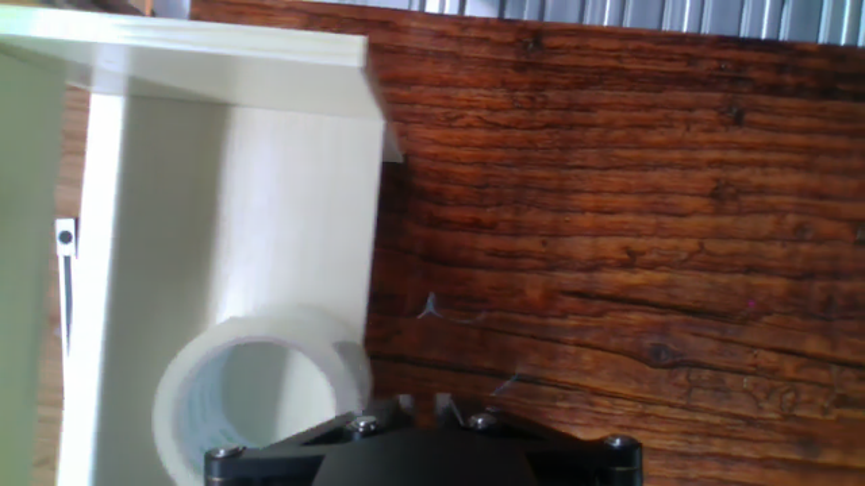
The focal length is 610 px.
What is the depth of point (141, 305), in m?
0.353
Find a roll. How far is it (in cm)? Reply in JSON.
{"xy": [223, 371], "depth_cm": 35.2}
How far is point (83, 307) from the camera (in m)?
0.352
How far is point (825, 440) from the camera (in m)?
0.615
